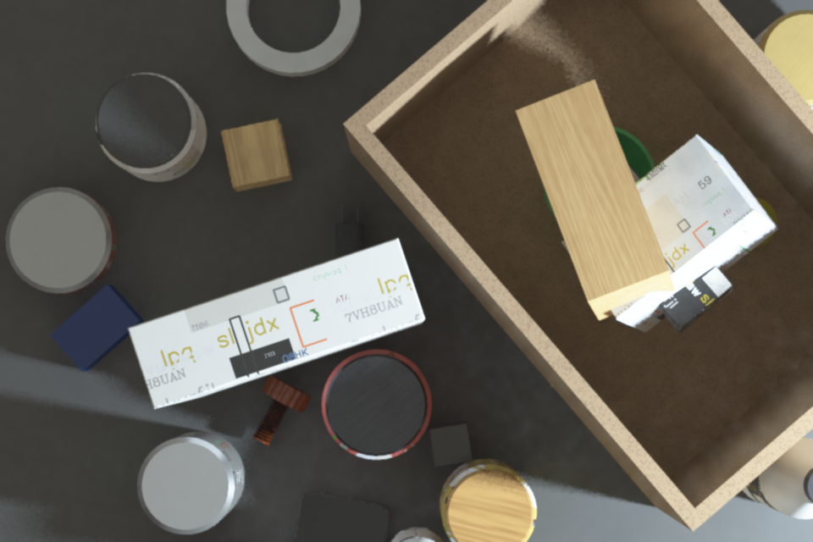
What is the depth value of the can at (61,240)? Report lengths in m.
1.7 metres
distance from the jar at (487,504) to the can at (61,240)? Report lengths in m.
0.4 metres
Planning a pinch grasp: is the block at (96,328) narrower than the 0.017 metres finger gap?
Nope
